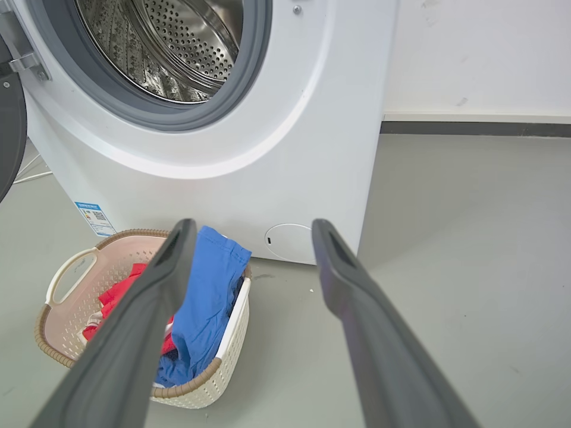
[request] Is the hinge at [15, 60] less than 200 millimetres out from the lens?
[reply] No.
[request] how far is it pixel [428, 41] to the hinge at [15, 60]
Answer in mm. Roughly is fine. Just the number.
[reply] 924
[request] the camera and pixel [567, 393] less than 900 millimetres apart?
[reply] Yes.
